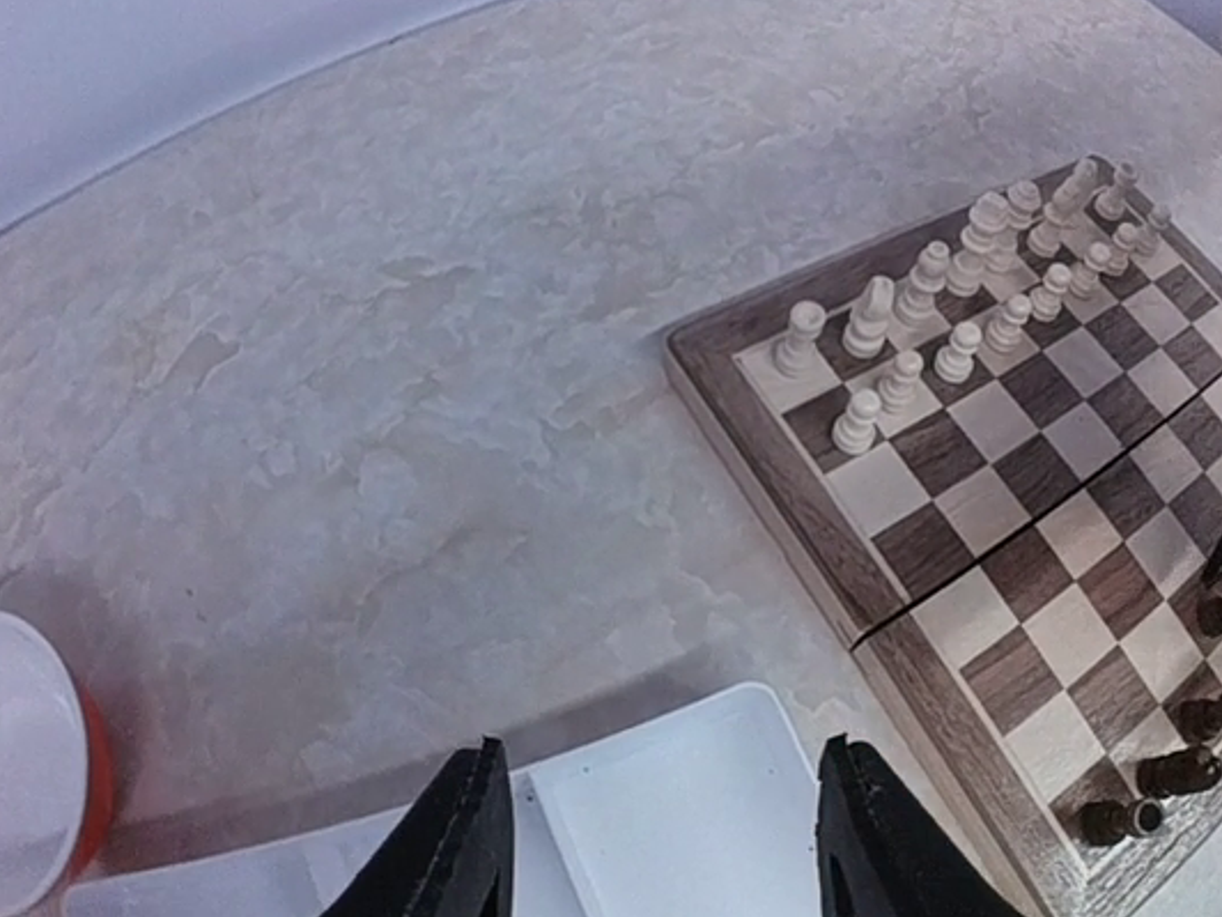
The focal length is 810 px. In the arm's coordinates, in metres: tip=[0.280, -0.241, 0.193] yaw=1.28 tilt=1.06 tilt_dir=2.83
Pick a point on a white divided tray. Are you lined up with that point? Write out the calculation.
White divided tray: pixel (667, 826)
Where the gripper would land if lowered vertically: (646, 839)
Offset right in the picture ≈ 0.007 m
Offset up in the picture ≈ 0.005 m
Picture right, in the arm's axes = (cos(yaw), sin(yaw)) = (cos(1.28), sin(1.28)) = (0.287, 0.958)
Picture up, in the arm's axes = (-sin(yaw), cos(yaw)) = (-0.958, 0.287)
Move = offset right × picture right + offset up × picture up = 0.007 × (0.287, 0.958) + 0.005 × (-0.958, 0.287) = (-0.003, 0.008) m
Goal = tip + move = (0.280, -0.241) + (-0.003, 0.008) = (0.277, -0.233) m
Length of the move = √((-0.003)² + 0.008²) = 0.009 m
Lined up (within 0.02 m)? 0.009 < 0.02, so yes
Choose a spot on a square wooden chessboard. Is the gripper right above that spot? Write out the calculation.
Square wooden chessboard: pixel (1004, 557)
Where the gripper would land if lowered vertically: (646, 839)
Offset right in the picture ≈ 0.133 m
Offset up in the picture ≈ 0.091 m
Picture right, in the arm's axes = (cos(yaw), sin(yaw)) = (cos(1.28), sin(1.28)) = (0.287, 0.958)
Picture up, in the arm's axes = (-sin(yaw), cos(yaw)) = (-0.958, 0.287)
Move = offset right × picture right + offset up × picture up = 0.133 × (0.287, 0.958) + 0.091 × (-0.958, 0.287) = (-0.049, 0.154) m
Goal = tip + move = (0.280, -0.241) + (-0.049, 0.154) = (0.231, -0.087) m
Length of the move = √((-0.049)² + 0.154²) = 0.162 m
Lined up (within 0.02 m)? 0.162 ≥ 0.02, so no
